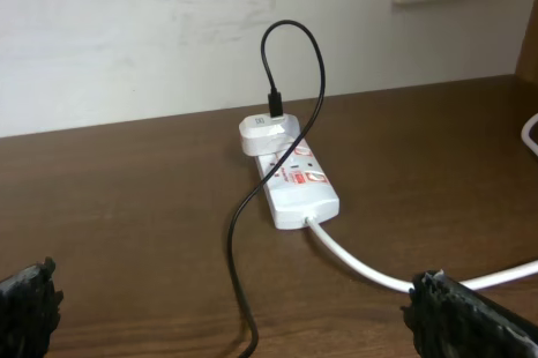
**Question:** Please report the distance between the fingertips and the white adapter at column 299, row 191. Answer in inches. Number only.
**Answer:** 11.0

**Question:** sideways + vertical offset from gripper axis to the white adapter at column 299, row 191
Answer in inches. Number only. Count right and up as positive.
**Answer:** (2.4, -4.7)

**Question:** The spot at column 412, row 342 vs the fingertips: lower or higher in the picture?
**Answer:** lower

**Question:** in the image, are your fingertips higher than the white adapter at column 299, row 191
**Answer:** no

